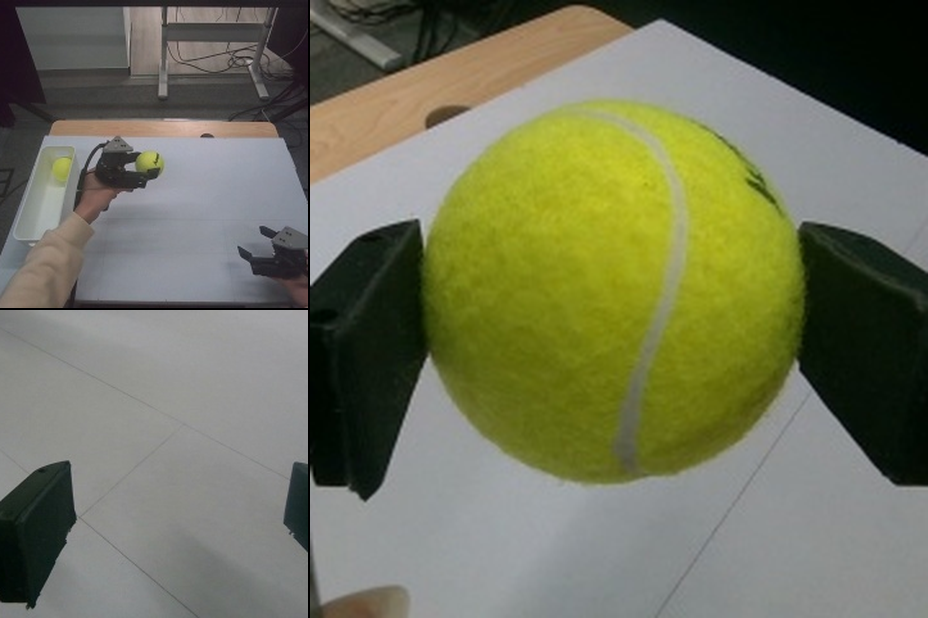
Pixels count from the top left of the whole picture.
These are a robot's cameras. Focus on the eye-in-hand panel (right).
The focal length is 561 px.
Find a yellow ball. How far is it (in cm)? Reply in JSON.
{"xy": [612, 292], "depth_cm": 6.6}
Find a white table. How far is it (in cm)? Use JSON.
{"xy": [542, 541], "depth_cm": 23.1}
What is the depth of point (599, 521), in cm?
24.0
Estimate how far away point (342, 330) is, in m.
0.069
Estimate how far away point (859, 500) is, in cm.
26.2
